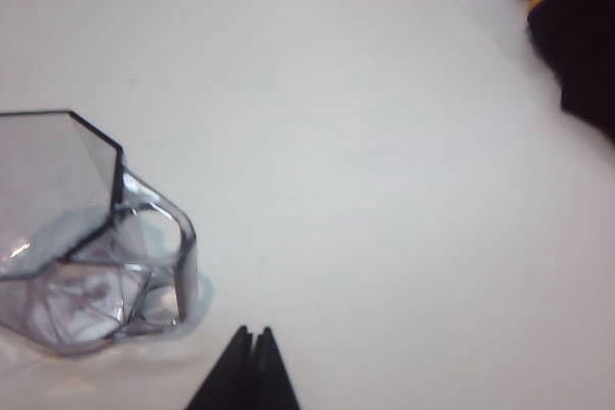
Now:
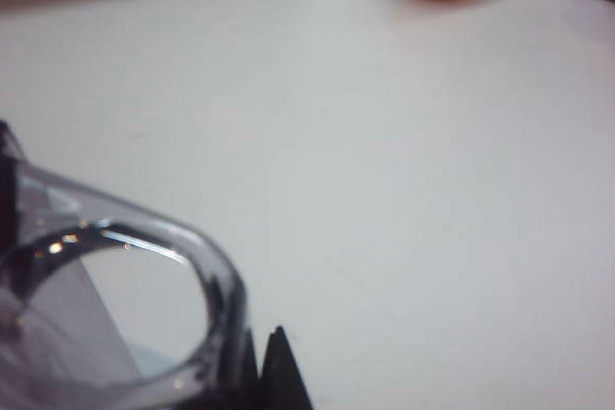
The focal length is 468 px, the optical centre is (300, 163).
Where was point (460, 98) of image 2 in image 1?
[376, 72]
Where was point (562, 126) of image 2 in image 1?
[440, 102]
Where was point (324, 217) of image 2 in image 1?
[271, 158]
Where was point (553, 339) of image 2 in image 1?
[395, 239]
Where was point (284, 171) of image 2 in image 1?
[245, 122]
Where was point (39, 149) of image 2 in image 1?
[59, 88]
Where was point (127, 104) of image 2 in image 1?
[123, 53]
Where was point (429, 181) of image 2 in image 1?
[343, 137]
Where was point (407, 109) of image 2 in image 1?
[337, 78]
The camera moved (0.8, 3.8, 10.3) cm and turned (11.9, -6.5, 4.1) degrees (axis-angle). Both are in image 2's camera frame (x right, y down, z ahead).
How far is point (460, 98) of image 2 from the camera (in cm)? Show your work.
In image 1: (376, 72)
Lens distortion: small
Without the rotation = (376, 72) rotated by (-11.9, 6.5, -4.1) degrees = (426, 162)
Parallax in y = 162 - 98 = 64 px
Pixels from centre = 162 - 163 = -1 px
Depth = (focal length × move down - pixels from centre × move ahead) / parallax = (468 × 3.8 - (-1) × 10.3) / 64 = (1778.4 - (-10.3)) / 64 = 1788.7 / 64 = 27.9 cm
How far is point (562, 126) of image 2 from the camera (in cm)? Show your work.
In image 1: (440, 102)
Lens distortion: small
Without the rotation = (440, 102) rotated by (-11.9, 6.5, -4.1) degrees = (497, 187)
Parallax in x = 497 - 562 = -65 px
Pixels from centre = 497 - 300 = 197 px
Depth = (focal length × move right - pixels from centre × move ahead) / parallax = (468 × 0.8 - 197 × 10.3) / (-65) = (374.4 - 2029.1) / (-65) = -1654.7 / (-65) = 25.5 cm
